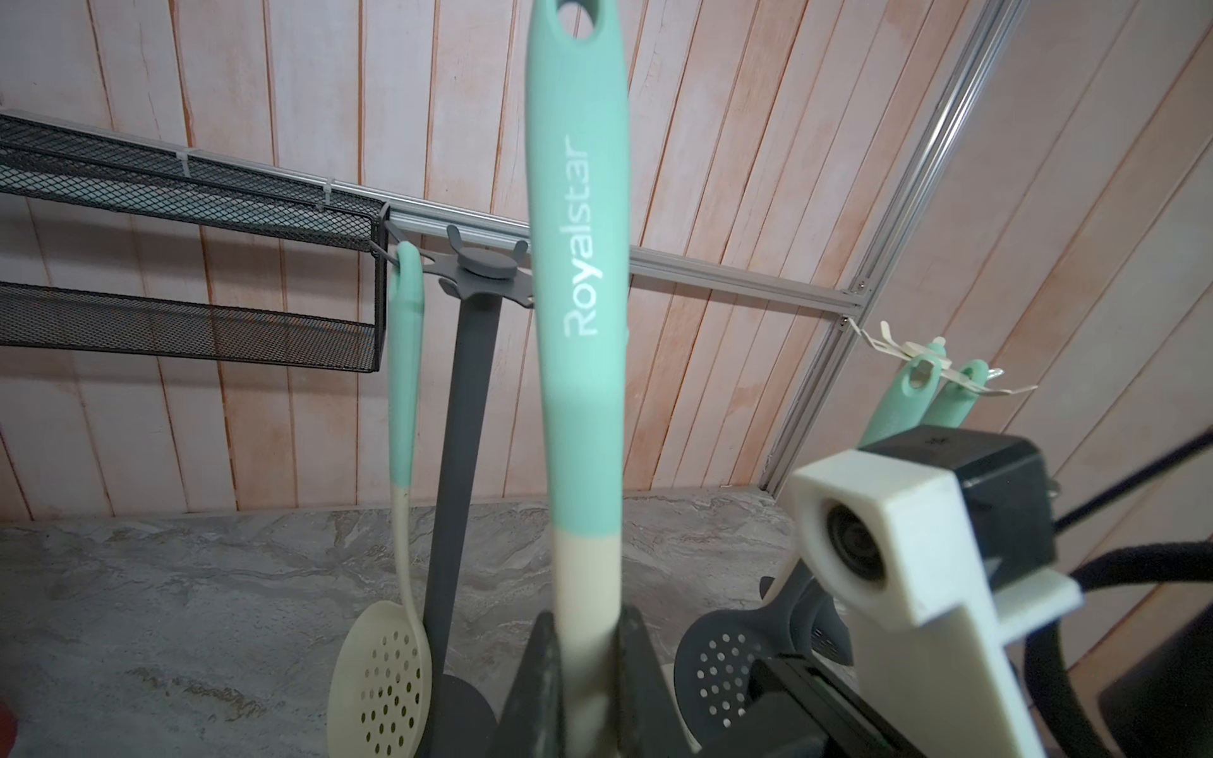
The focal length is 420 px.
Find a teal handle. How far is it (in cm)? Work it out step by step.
Position in the image: (579, 177)
Opposite edges: (533, 268), (628, 266)
Span in pixels = √((628 − 533)² + (268 − 266)²) = 95 px
Real span ≈ 1.4 cm
Distance = focal length × real span ÷ span in pixels = 420 × 1.4 ÷ 95 = 6.2 cm
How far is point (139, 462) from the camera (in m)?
0.484
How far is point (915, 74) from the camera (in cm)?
60.1
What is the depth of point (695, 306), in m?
0.658
